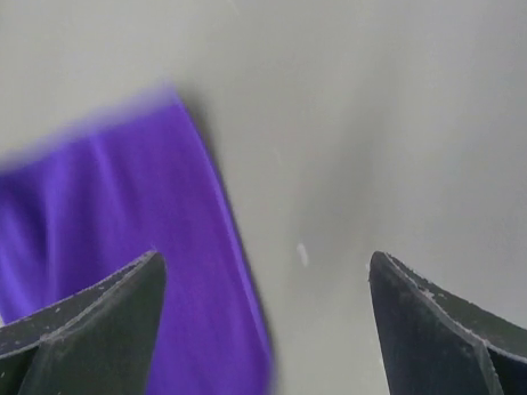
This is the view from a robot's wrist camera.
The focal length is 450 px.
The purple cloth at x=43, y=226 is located 0.205 m from the end effector's fingertips.
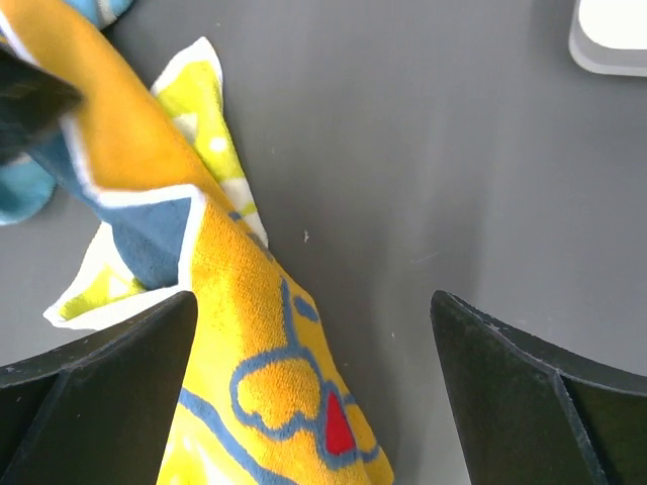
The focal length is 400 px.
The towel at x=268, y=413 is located 0.061 m from the end effector's fingertips.
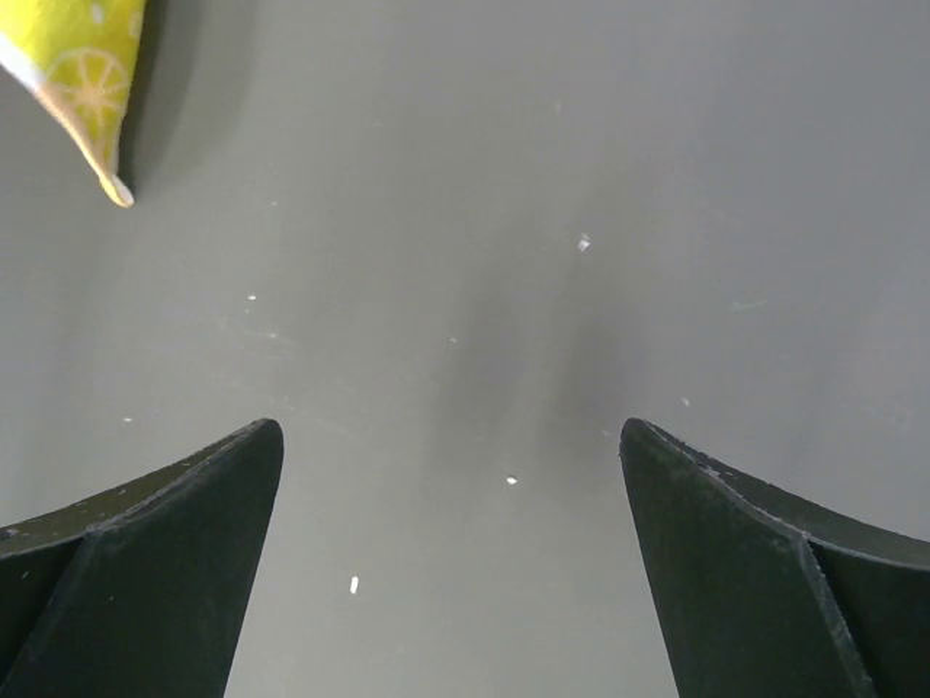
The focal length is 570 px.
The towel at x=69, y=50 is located 0.253 m from the end effector's fingertips.
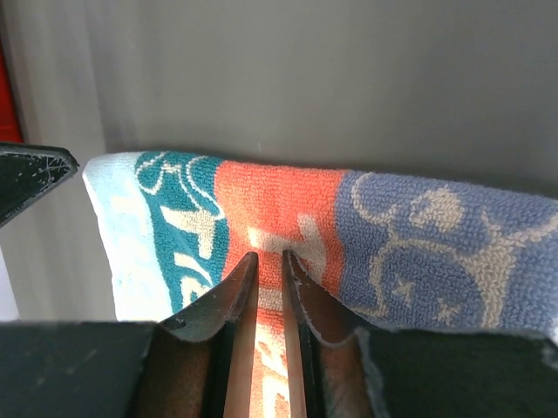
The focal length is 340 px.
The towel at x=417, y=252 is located 0.064 m from the end effector's fingertips.
